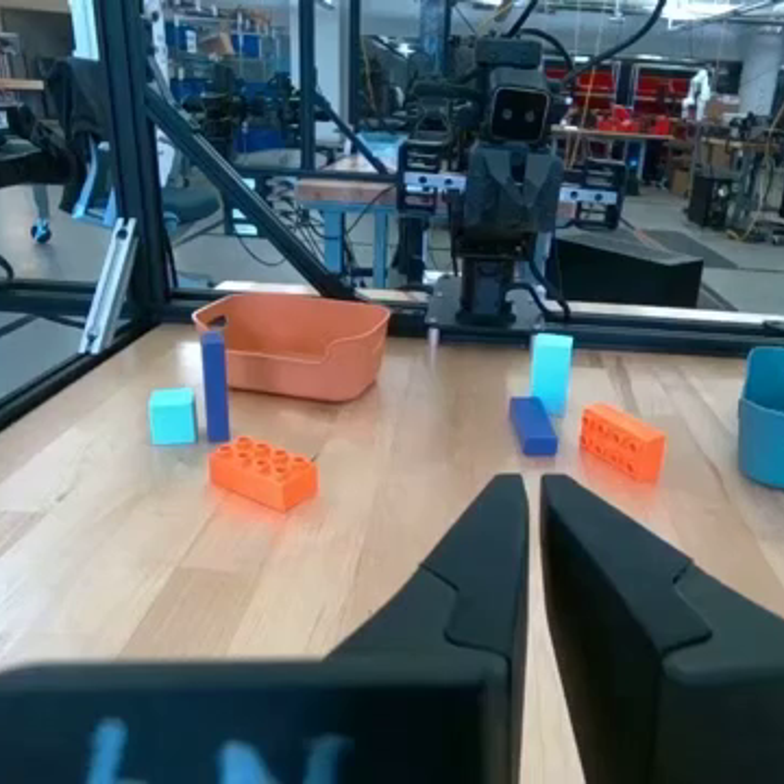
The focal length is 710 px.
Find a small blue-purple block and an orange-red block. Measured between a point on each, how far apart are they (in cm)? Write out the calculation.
Small blue-purple block: at (532, 425), depth ≈ 53.3 cm
Orange-red block: at (619, 436), depth ≈ 49.1 cm
Gap across the image ≈ 5.7 cm
Depth gap = 53.3 − 49.1 = 4.2 cm
Distance = √(gap across the image² + depth gap²) = √(5.7² + 4.2²) = 7.1 cm
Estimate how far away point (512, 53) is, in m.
0.596
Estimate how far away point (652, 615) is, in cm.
6.4
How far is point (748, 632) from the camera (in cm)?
6.0
